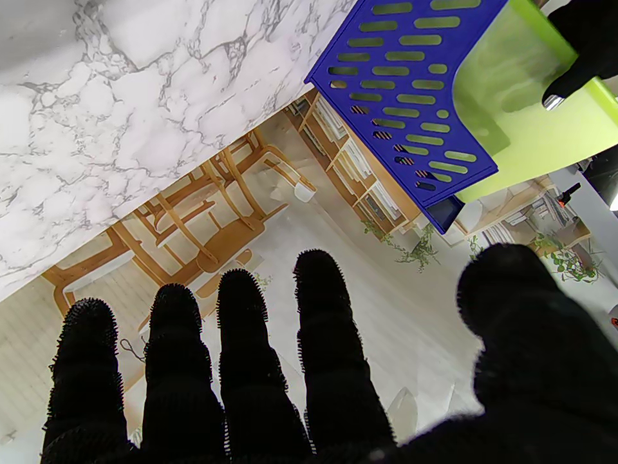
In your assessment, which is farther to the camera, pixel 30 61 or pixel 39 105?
pixel 39 105

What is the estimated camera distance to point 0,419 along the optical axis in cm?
39.7

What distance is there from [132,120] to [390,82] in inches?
12.72

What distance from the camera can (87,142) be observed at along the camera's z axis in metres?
0.24

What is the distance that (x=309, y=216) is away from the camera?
816 millimetres

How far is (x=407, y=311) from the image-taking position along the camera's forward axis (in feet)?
2.65

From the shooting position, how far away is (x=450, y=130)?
17.84 inches

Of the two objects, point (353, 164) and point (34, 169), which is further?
point (353, 164)

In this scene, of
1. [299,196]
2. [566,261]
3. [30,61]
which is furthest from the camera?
[566,261]

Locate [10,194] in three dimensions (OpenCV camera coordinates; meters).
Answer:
(-0.204, -0.026, 0.216)

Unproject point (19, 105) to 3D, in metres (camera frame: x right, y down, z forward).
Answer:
(-0.150, -0.066, 0.164)

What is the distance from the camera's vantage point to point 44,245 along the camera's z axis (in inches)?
12.50

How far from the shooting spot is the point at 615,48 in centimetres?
37.5

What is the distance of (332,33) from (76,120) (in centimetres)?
34.9

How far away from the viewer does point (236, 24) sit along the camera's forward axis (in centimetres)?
26.5

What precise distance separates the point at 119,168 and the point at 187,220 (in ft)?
1.19

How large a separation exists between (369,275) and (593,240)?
814mm

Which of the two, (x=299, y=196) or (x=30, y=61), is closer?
(x=30, y=61)

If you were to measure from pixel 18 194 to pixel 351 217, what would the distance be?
28.38 inches

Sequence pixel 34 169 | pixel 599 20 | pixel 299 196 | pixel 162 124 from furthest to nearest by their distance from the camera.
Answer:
pixel 299 196
pixel 599 20
pixel 162 124
pixel 34 169

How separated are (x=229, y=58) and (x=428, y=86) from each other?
0.810 feet

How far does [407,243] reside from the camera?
0.94 metres

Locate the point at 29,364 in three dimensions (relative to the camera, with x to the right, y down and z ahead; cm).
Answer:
(-39.0, 18.5, 44.0)
